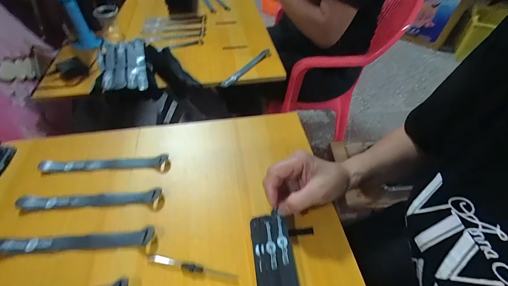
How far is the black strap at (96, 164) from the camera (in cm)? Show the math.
Opposite edges: (38, 169), (169, 162)
Real size ≈ 20.8 cm
Apparent size = √((169 - 38)² + (169 - 162)²) = 131 px
Focal length ≈ 240 px
Distance = focal length · real size / apparent size = 240 · 20.8 / 131 = 38.1 cm
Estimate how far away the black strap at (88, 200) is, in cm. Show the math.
Opposite edges: (15, 206), (162, 198)
Real size ≈ 21.0 cm
Apparent size = √((162 - 15)² + (206 - 198)²) = 147 px
Distance = focal length · real size / apparent size = 240 · 21.0 / 147 = 34.3 cm
